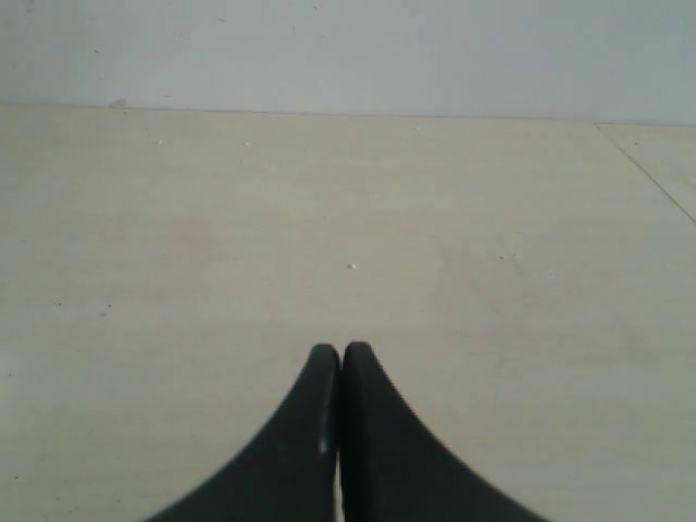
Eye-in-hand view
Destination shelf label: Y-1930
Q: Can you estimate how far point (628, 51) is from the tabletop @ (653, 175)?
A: 15.8 centimeters
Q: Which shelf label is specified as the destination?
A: The specified destination shelf label is Y-1930.
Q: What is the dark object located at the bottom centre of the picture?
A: A pair of gripper fingers.
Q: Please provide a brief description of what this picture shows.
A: The picture shows a largely empty, pale wooden surface with small specks and marks, a plain light grey area behind it, and two dark, tapered gripper fingers at the bottom.
